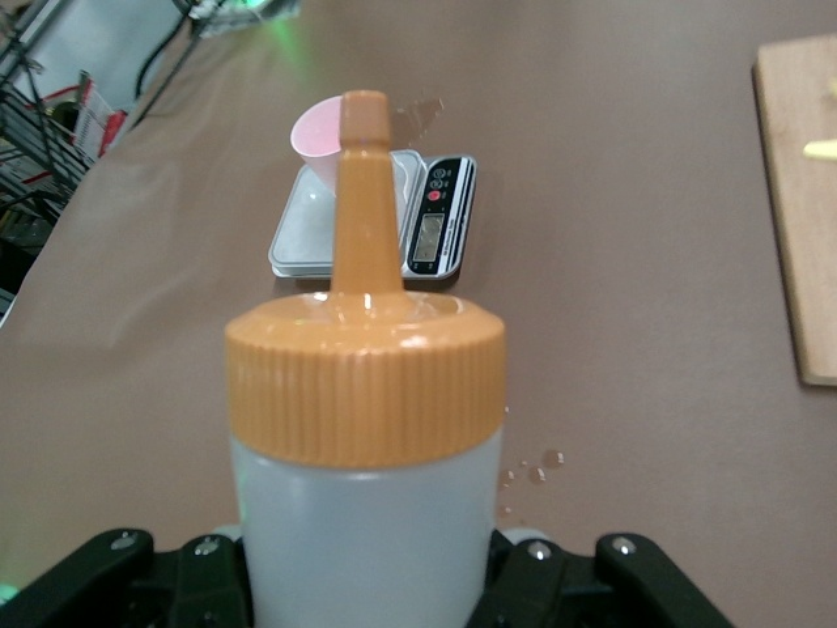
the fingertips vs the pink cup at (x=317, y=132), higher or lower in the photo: lower
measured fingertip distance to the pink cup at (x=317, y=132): 37.2 centimetres
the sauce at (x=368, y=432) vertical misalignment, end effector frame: 4.8 centimetres up
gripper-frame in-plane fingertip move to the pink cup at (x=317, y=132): 7.9 centimetres left, 18.9 centimetres up
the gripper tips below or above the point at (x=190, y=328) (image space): below
